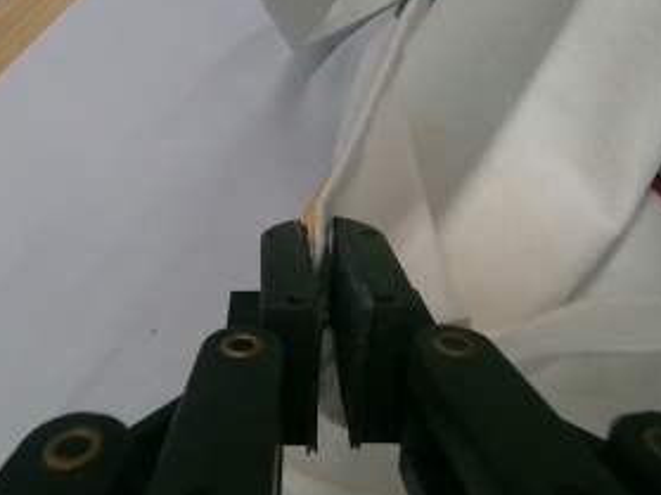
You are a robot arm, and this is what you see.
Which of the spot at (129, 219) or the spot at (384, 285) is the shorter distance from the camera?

the spot at (384, 285)

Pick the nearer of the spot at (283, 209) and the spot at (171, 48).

the spot at (283, 209)

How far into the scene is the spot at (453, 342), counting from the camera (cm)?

8 cm

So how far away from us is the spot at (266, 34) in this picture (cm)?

24 cm

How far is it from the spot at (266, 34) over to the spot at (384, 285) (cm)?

20 cm

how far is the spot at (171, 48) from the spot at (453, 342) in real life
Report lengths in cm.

23 cm

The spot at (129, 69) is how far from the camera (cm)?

25 cm

